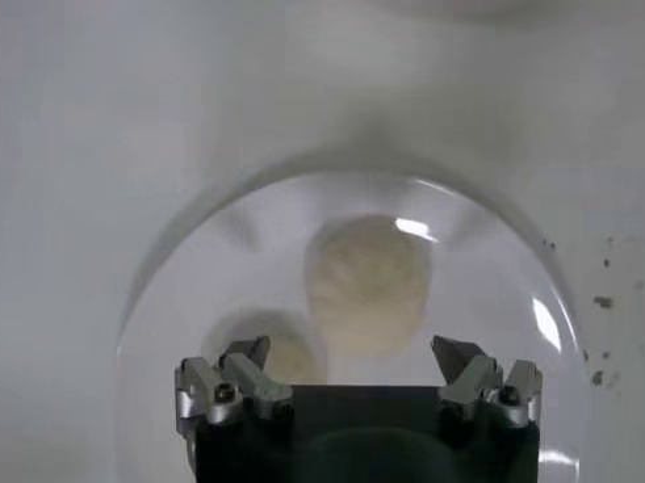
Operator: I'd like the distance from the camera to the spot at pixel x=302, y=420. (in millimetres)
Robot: about 145 mm
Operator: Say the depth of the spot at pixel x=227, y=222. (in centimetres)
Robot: about 26.9 cm
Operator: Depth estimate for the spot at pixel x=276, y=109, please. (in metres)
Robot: about 0.290 m
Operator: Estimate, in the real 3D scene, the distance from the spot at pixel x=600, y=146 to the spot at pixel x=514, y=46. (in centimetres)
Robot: about 9.5 cm
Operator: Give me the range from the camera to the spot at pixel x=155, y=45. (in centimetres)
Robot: about 28.6 cm
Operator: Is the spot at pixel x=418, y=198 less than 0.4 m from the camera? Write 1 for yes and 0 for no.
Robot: 1
